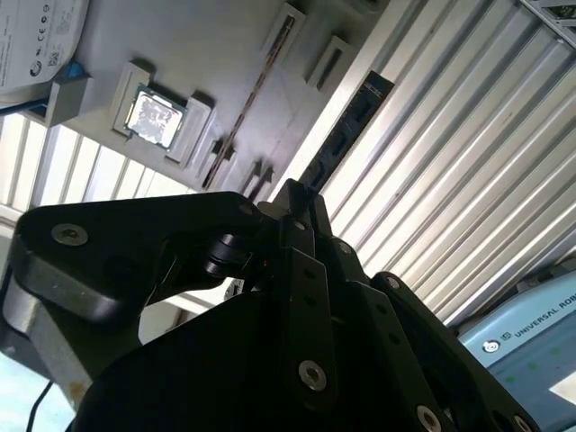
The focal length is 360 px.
Prompt: Quick one: depth of the holder near x=208, y=46? (Unit: millimeters) Roughly is fine.
Response: 245

Prompt: Quick one: depth of the spot at pixel x=94, y=167? (Unit: millimeters) Roughly is fine.
Response: 297

Prompt: Quick one: depth of the chip near x=155, y=118? (Unit: millimeters) Roughly is fine.
Response: 259

Prompt: Quick one: depth of the ram near x=245, y=108? (Unit: millimeters) Roughly is fine.
Response: 265

Prompt: Quick one: depth of the spot at pixel x=55, y=165? (Unit: millimeters) Roughly is fine.
Response: 297

